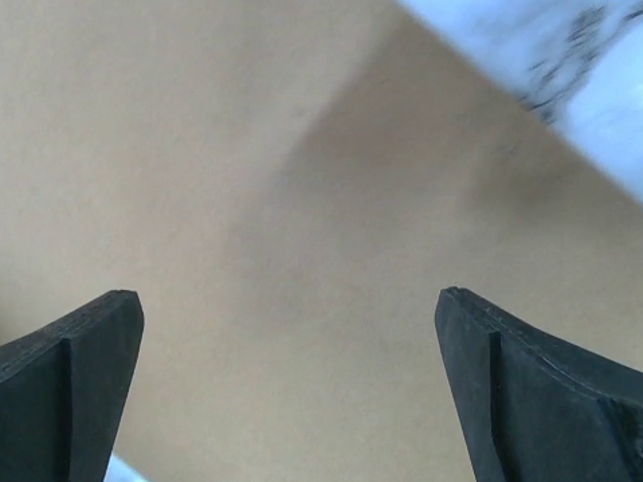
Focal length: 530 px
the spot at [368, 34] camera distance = 162 millimeters
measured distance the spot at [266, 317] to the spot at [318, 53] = 114 millimeters
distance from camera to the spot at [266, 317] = 230 millimeters
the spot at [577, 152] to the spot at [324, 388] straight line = 144 millimeters
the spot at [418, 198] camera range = 182 millimeters
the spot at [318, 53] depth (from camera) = 170 millimeters
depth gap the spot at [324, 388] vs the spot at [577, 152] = 80 millimeters
